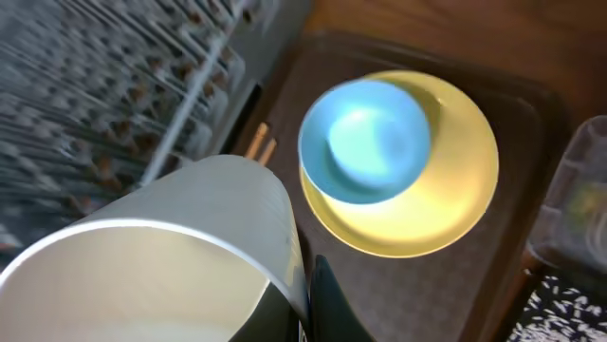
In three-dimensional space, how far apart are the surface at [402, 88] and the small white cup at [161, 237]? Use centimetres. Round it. 28 centimetres
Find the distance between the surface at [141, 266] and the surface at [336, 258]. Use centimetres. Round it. 23 centimetres
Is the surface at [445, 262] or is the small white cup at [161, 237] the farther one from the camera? the surface at [445, 262]
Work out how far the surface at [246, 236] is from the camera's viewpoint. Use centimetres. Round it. 8 centimetres
